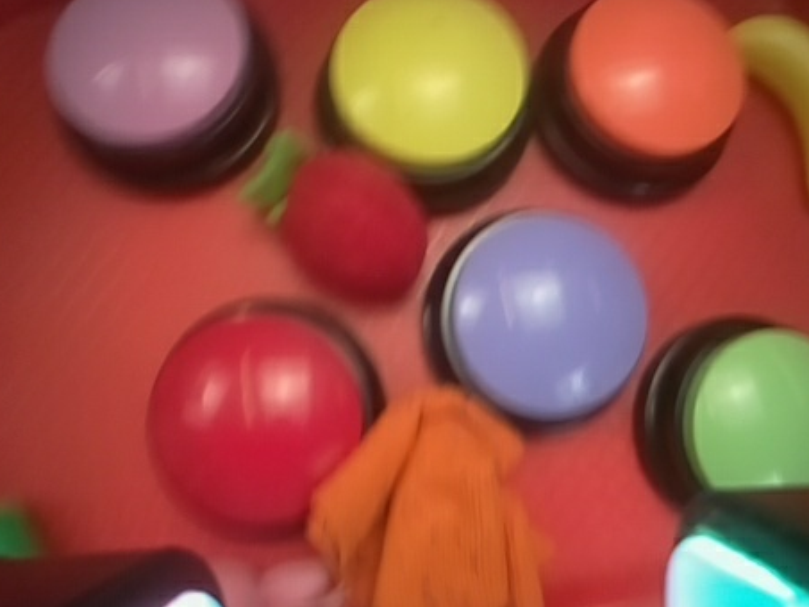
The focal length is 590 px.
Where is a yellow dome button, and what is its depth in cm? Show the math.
Location: (429, 58)
Opposite edges: (339, 32), (517, 115)
Apparent size = sqrt((517 - 339)^2 + (115 - 32)^2) = 196 px
True size ≈ 7.0 cm
Distance = focal length * true size / apparent size = 590 * 7.0 / 196 = 21.1 cm
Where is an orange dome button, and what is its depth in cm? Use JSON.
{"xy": [656, 75], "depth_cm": 21.5}
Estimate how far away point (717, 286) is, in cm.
25.5
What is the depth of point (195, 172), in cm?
21.7
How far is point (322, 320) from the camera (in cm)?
21.2
